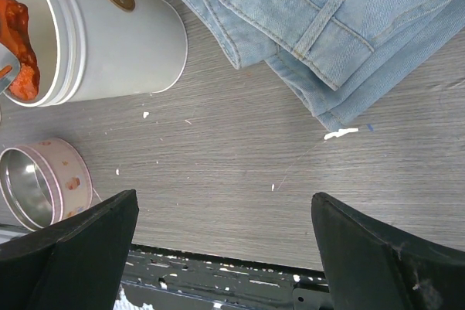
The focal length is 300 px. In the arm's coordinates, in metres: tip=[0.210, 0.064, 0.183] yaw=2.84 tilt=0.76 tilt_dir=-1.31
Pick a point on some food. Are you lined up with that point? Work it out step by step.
Food: at (12, 11)
Spot straight below the gripper: (306, 139)
Offset right in the picture ~ -0.178 m
Offset up in the picture ~ 0.106 m
Picture right, in the arm's axes = (cos(yaw), sin(yaw)) = (cos(2.84), sin(2.84)) = (-0.955, 0.297)
Picture up, in the arm's axes = (-sin(yaw), cos(yaw)) = (-0.297, -0.955)
Move = offset right * picture right + offset up * picture up = -0.178 * (-0.955, 0.297) + 0.106 * (-0.297, -0.955) = (0.139, -0.154) m
Target = tip + move = (0.210, 0.064) + (0.139, -0.154) = (0.349, -0.090) m
Distance to move = sqrt(0.139**2 + (-0.154)**2) = 0.207 m
Lined up (within 0.02 m)? 0.207 >= 0.02, so no
